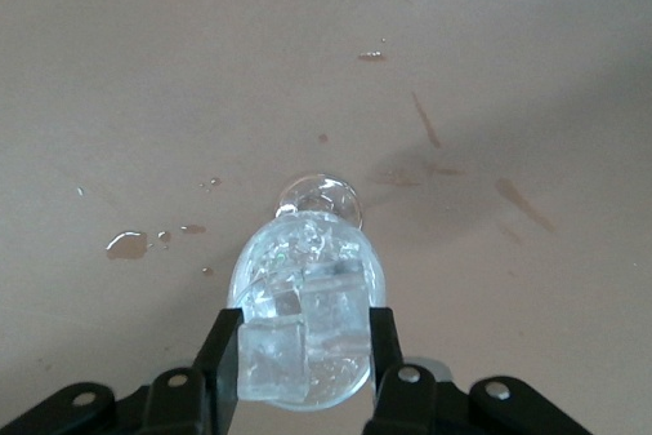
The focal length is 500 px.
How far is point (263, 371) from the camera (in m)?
0.161
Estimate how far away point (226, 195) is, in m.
0.394
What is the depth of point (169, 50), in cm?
38.0
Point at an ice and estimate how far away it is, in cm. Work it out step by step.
Position in the image: (273, 369)
Edges: (273, 318), (273, 399)
Apparent size = 399 - 318 = 81 px
Physical size ≈ 2.6 cm
Depth = focal length · physical size / apparent size = 500 · 2.6 / 81 = 16.0 cm
